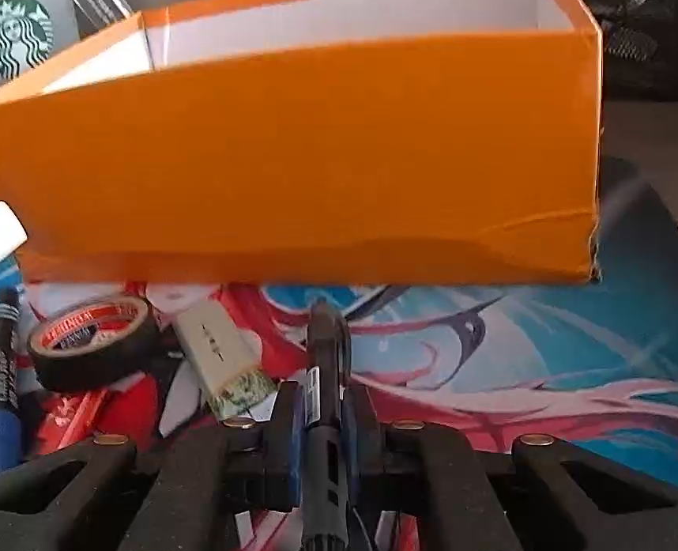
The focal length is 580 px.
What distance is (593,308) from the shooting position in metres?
0.219

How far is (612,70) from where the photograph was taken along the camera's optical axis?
0.393m

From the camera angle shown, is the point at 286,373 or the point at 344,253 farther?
the point at 344,253

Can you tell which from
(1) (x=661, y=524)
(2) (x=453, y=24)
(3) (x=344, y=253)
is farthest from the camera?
(2) (x=453, y=24)

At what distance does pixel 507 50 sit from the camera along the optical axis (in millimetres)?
180

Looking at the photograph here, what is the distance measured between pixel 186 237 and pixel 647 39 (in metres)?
0.353

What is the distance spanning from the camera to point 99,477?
75 mm

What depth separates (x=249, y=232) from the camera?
0.245 metres

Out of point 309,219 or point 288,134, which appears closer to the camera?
point 288,134

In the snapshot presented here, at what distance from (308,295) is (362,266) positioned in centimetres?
2.8

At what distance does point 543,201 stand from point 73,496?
18.8cm

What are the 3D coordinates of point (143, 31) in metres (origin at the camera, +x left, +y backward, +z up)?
(0.146, -0.399, 0.183)

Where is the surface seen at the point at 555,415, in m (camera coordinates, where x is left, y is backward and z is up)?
(-0.071, -0.182, -0.046)

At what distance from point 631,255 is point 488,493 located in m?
0.202

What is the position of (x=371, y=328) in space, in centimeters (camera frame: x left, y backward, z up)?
(-1.3, -23.3, -2.1)

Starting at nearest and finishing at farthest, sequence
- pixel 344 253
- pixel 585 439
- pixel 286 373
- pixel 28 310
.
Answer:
pixel 585 439 < pixel 286 373 < pixel 344 253 < pixel 28 310

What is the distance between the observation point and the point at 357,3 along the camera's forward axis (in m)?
0.362

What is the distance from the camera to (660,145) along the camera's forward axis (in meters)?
0.330

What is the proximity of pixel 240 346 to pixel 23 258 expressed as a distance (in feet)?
0.506

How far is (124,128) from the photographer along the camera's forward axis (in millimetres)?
226

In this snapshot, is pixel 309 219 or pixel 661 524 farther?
pixel 309 219

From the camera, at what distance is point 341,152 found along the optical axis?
0.214 meters

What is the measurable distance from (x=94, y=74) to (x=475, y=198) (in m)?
0.271
